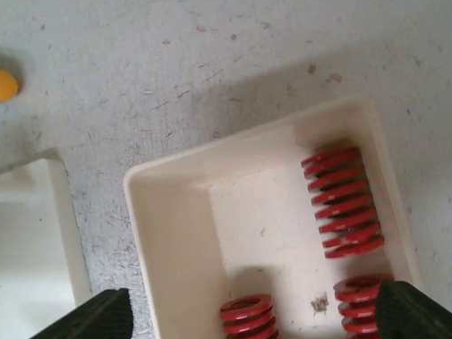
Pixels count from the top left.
The distance between the camera and the white tray at (222, 212) comes out to 0.210 m.
The axial distance from the jaws to the large spring at (357, 292) is 0.050 m.
To reach the white tray at (222, 212), the hand has to go left.
The side-to-side move that centers the gripper on the large spring at (357, 292) is 0.050 m right.
